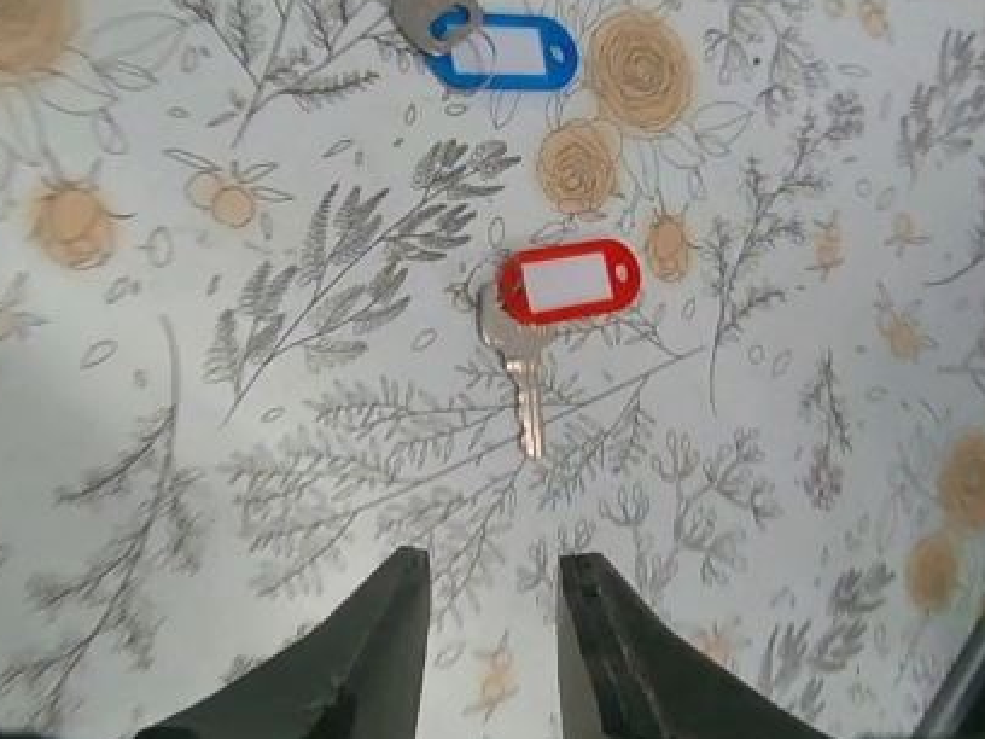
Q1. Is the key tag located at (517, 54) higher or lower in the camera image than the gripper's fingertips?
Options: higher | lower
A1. higher

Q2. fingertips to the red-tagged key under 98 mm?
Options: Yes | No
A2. No

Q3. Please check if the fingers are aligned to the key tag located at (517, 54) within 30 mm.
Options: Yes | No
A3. Yes

